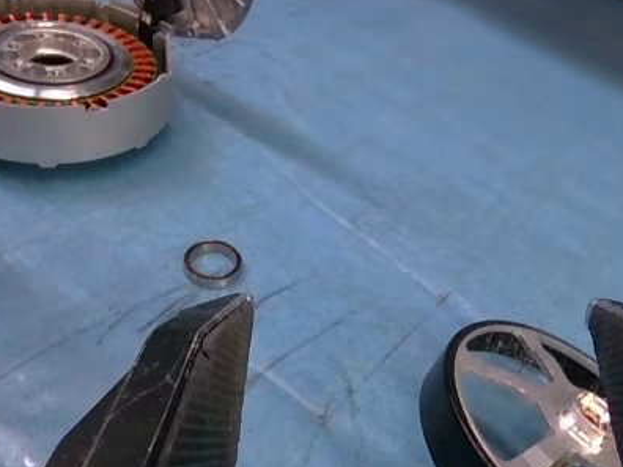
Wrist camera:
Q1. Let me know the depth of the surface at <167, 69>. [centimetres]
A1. 25.7 cm

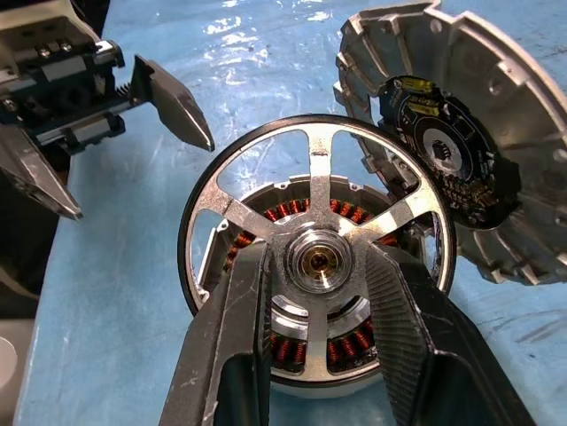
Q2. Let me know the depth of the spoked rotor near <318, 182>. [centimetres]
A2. 10.5 cm

